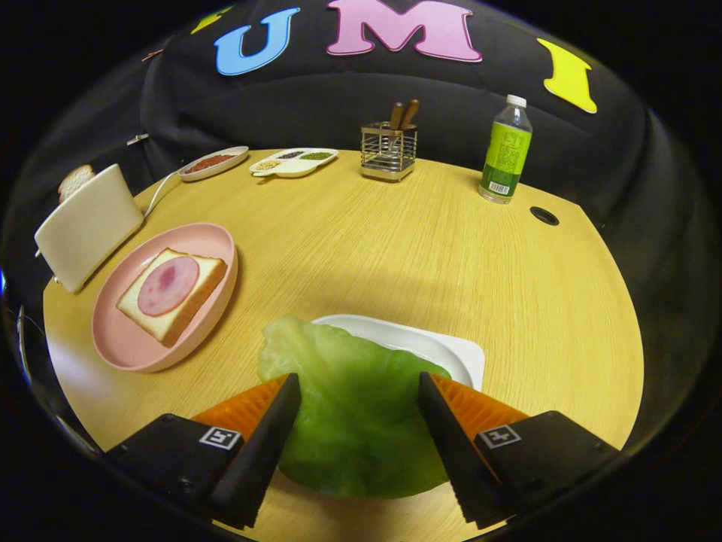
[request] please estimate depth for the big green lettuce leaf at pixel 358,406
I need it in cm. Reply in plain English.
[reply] The big green lettuce leaf at pixel 358,406 sits about 12.3 cm away.
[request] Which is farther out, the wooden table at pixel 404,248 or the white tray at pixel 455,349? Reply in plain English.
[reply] Probably the wooden table.
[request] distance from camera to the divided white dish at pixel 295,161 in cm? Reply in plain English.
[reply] About 43.8 cm.
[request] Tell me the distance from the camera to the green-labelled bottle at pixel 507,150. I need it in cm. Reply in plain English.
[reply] About 26.6 cm from the camera.
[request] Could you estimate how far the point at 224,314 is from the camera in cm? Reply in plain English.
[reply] Maybe 20.3 cm.
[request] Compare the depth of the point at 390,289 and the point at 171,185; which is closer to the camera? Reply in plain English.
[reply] The point at 390,289 is in front.
